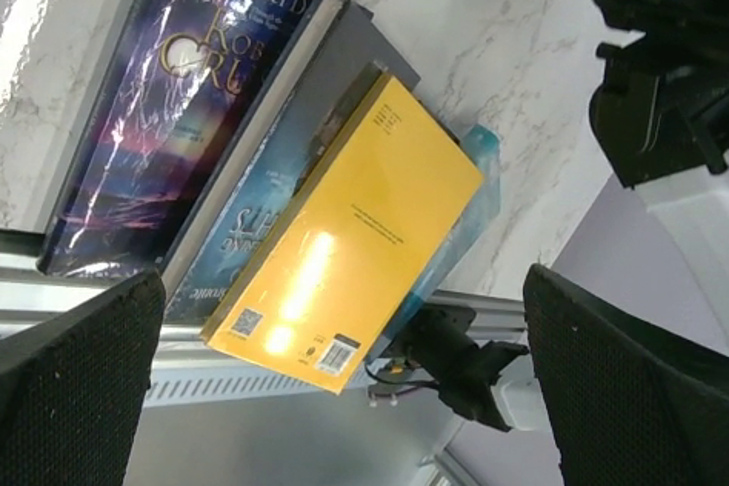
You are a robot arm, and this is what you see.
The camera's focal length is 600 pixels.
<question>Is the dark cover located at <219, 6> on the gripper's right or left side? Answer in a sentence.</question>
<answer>For the dark cover located at <219, 6>, it's left.</answer>
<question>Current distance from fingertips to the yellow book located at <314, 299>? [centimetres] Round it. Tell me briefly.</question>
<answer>approx 29cm</answer>
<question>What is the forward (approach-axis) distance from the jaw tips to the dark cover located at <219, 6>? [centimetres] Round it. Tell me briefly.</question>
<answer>21cm ahead.</answer>
